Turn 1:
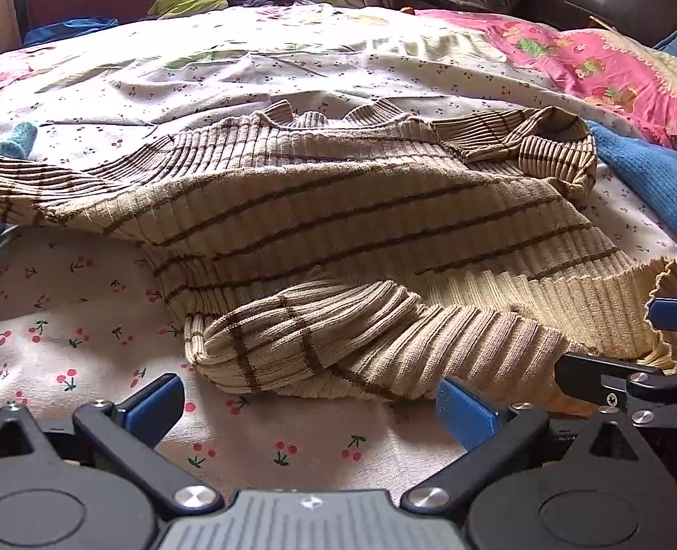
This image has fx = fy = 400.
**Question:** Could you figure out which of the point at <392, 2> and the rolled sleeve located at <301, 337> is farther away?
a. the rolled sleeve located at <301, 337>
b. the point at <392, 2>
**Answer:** b

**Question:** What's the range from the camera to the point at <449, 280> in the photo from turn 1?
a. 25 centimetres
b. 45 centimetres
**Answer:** a

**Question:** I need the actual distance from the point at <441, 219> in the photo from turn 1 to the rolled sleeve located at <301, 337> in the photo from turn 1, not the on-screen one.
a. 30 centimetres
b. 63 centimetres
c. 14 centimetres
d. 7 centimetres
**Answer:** c

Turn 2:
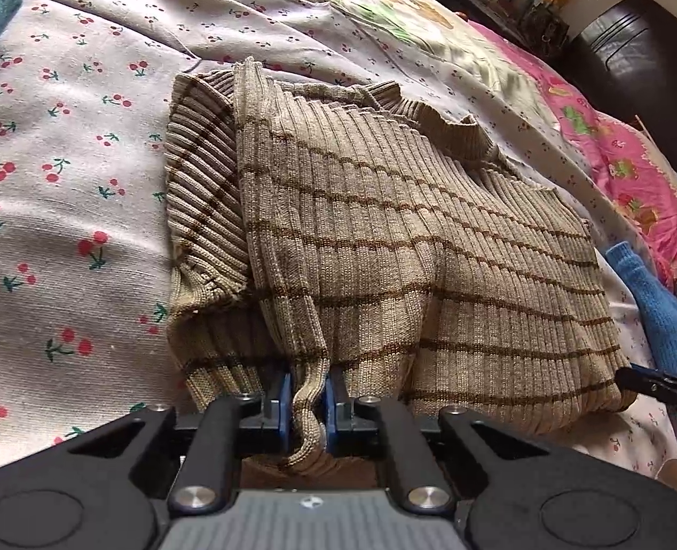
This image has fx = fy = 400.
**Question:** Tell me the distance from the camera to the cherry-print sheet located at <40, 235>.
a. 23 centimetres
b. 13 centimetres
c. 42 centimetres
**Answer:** b

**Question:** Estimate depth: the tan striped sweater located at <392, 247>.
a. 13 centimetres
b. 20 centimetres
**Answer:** b

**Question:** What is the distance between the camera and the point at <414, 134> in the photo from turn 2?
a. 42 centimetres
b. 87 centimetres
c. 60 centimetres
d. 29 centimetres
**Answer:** d

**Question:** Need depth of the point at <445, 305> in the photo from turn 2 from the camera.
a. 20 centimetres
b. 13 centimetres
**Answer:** a

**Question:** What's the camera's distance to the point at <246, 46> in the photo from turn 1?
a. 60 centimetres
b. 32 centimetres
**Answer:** a

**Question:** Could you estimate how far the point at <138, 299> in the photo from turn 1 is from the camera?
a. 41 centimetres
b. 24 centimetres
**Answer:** b

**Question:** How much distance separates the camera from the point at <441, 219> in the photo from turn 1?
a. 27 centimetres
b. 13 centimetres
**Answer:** a

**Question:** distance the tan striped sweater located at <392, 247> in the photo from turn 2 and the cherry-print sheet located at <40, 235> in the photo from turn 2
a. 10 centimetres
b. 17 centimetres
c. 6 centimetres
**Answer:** b

